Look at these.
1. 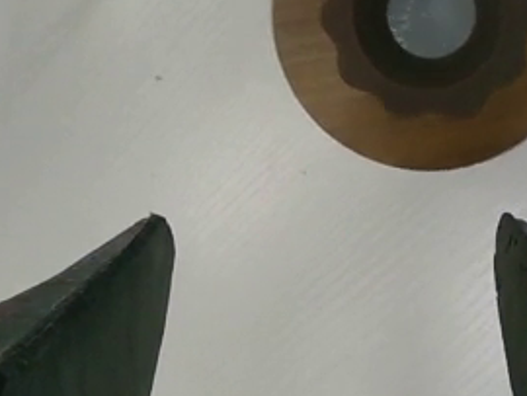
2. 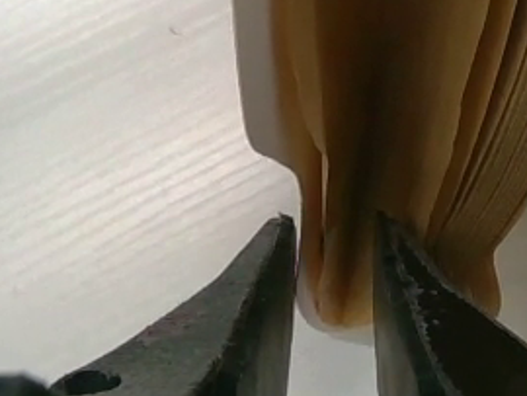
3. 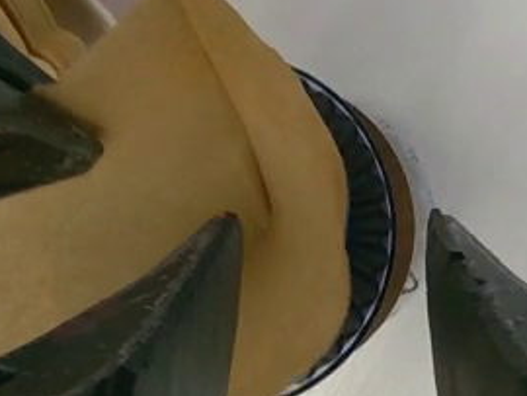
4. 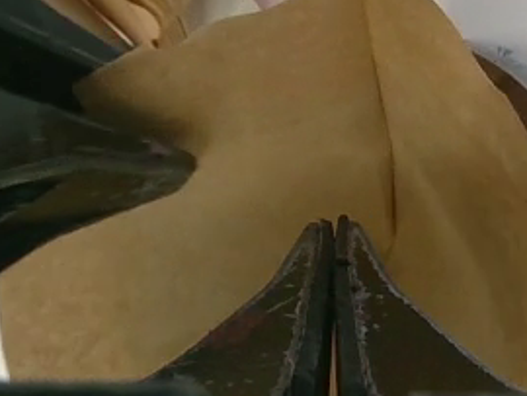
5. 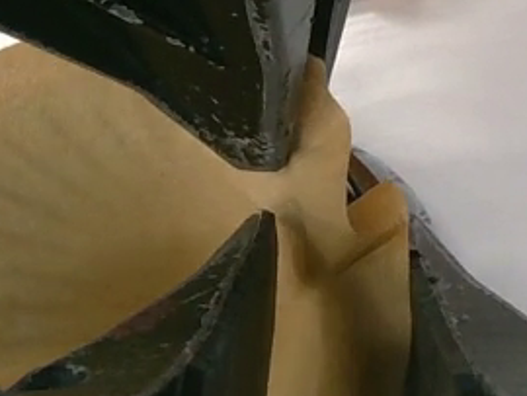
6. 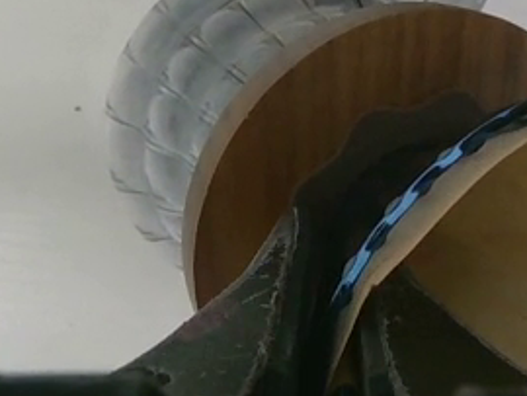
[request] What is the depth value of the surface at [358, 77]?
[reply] 14.8 cm
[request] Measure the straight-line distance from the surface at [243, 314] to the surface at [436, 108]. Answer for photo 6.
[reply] 7.1 cm
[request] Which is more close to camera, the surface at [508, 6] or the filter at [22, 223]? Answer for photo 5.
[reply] the filter at [22, 223]
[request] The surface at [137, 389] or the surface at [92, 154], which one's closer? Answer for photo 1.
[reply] the surface at [137, 389]
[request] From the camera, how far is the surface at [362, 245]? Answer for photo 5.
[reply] 12.7 cm
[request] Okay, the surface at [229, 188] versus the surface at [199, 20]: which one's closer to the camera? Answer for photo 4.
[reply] the surface at [229, 188]
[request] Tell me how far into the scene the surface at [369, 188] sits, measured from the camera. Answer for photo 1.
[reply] 35.4 cm
